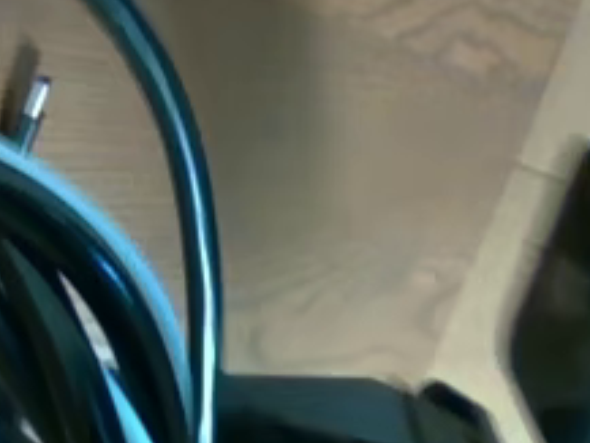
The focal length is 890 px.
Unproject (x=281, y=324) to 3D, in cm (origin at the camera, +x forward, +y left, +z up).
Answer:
(55.9, 1.0, -6.5)

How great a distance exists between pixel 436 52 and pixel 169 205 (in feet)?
0.877

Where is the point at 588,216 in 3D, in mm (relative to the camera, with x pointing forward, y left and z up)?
(129, -40, 1)

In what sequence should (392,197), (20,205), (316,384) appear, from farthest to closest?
(392,197) → (316,384) → (20,205)

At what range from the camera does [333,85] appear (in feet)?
1.612

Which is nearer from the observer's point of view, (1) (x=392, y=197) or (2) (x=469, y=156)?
(1) (x=392, y=197)

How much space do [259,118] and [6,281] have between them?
36.0cm

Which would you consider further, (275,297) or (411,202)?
(411,202)

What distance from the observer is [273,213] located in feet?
1.614

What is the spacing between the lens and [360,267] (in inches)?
25.01

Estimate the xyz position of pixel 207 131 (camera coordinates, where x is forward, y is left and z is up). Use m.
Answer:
(0.403, 0.041, 0.041)

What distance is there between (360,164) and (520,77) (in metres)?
0.273

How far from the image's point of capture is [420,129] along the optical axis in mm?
624

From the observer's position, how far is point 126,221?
376mm

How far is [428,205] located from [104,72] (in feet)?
1.371

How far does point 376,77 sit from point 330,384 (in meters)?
0.395

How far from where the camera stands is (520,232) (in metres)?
0.868

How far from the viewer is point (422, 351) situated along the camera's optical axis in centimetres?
86.7

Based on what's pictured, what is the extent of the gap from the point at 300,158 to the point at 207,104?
0.106 m

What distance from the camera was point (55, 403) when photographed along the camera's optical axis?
0.082 metres

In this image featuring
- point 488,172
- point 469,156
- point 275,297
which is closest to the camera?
point 275,297

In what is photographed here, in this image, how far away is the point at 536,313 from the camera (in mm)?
137
